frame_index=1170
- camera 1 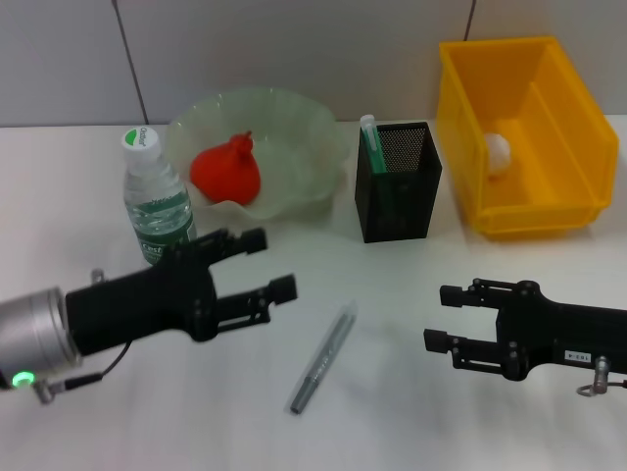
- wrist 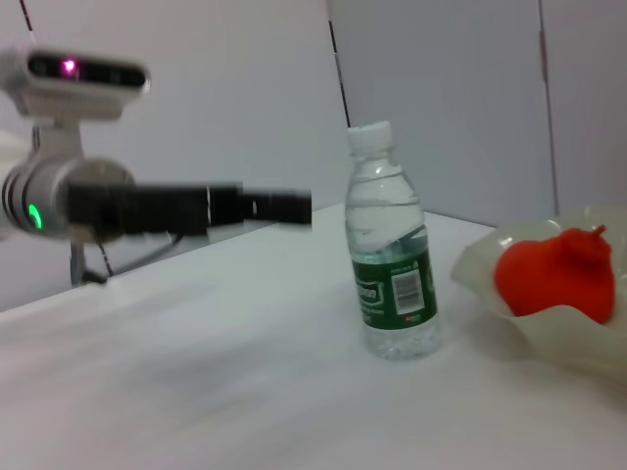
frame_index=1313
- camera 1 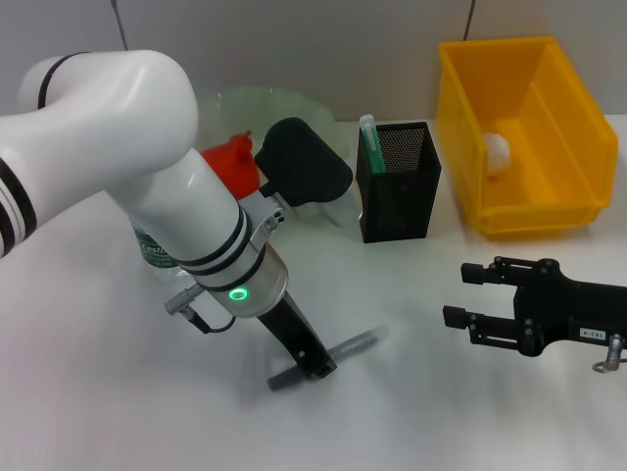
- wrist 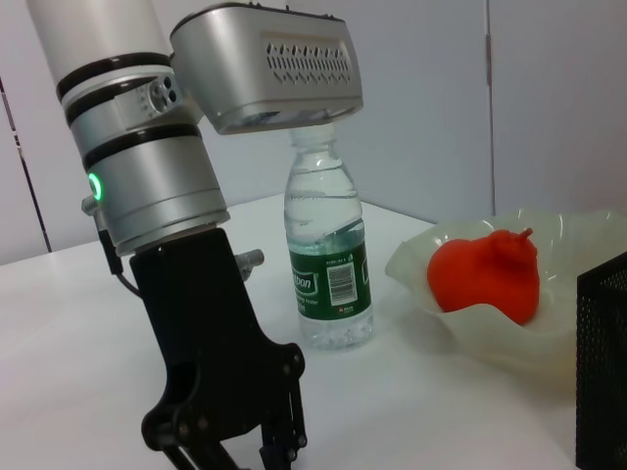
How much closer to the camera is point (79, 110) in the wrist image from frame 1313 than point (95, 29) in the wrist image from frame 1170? 49.7 cm
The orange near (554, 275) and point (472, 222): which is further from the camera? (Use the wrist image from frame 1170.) point (472, 222)
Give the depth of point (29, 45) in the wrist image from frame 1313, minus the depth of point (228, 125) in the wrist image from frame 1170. -11.3 cm
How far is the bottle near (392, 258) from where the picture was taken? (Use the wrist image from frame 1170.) 42.6 cm
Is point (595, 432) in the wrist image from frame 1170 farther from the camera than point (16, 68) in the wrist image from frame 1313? no
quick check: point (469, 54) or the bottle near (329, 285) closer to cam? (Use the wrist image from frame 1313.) the bottle near (329, 285)
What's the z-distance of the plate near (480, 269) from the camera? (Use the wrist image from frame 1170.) 47.9 cm
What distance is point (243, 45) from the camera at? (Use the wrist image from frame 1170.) 83.7 cm
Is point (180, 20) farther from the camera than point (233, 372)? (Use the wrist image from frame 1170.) yes
